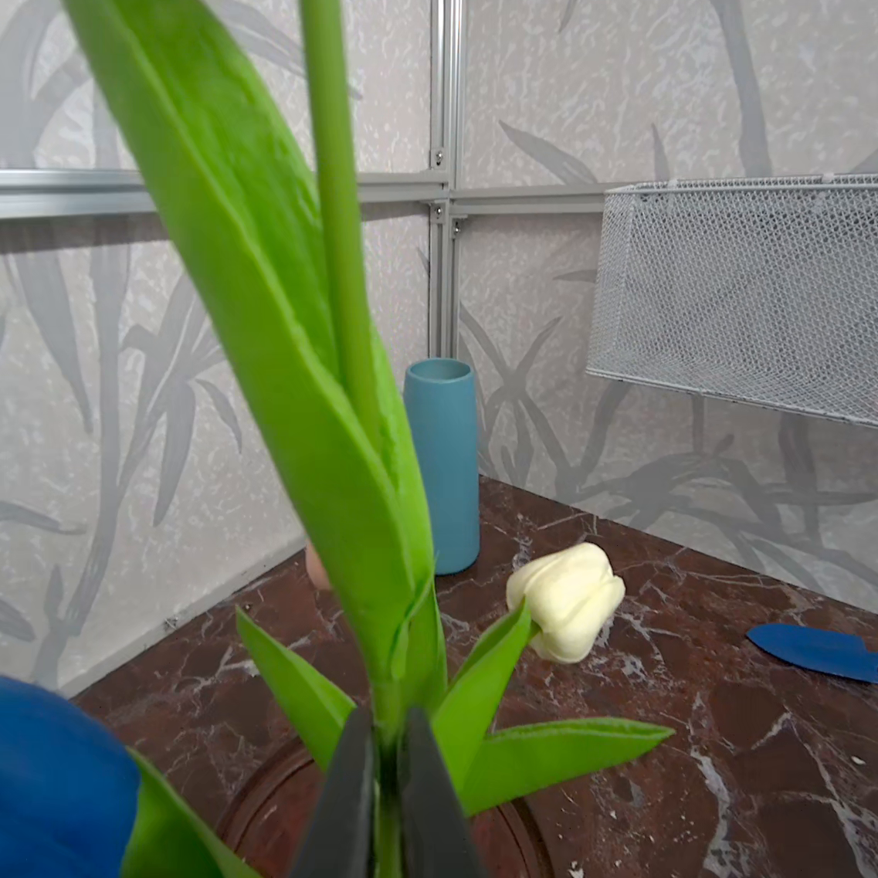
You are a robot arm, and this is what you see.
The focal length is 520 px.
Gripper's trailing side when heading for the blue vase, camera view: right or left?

left

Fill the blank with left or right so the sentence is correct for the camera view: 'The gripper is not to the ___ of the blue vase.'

right

